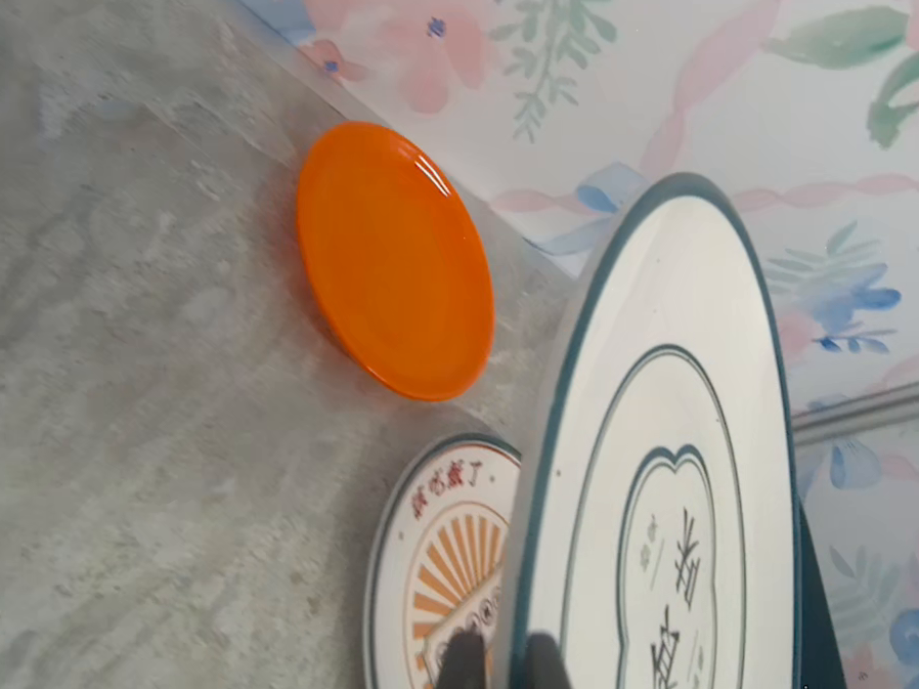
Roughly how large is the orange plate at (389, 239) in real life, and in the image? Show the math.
Real size ≈ 14.9 cm
Opposite edges: (341, 125), (449, 397)
Apparent size = √((449 - 341)² + (397 - 125)²) = 293 px
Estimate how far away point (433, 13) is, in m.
0.406
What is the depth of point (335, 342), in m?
0.338
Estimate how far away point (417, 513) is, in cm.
33.6
